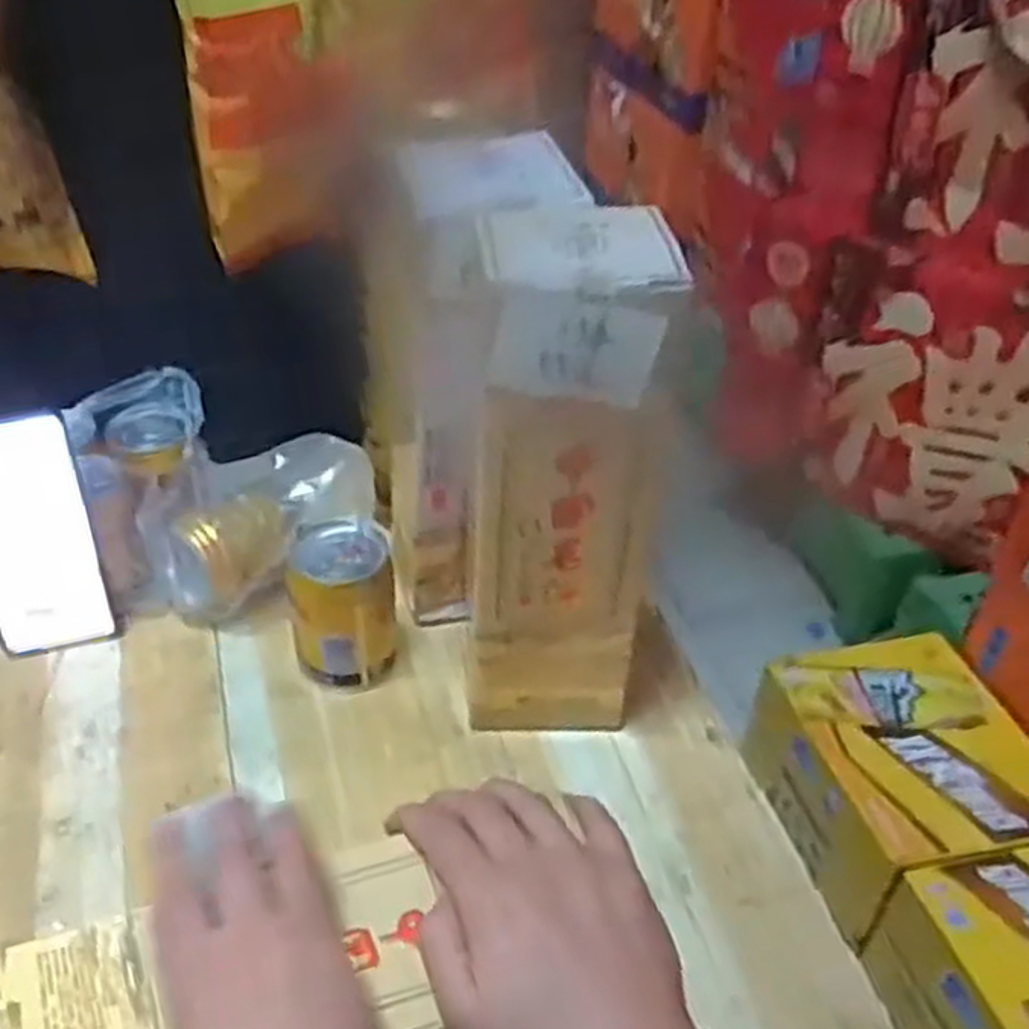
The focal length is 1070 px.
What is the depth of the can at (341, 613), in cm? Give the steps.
Opposite edges: (335, 521), (348, 688)
Real size ≈ 10.4 cm
Size in pixels = √((348 − 335)² + (688 − 521)²) = 168 px
Distance from the camera = focal length × real size / size in pixels = 1070 × 10.4 / 168 = 66.2 cm
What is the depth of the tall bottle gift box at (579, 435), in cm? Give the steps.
Opposite edges: (589, 202), (569, 730)
Real size ≈ 28.1 cm
Size in pixels = √((589 − 569)² + (730 − 202)²) = 528 px
Distance from the camera = focal length × real size / size in pixels = 1070 × 28.1 / 528 = 56.9 cm
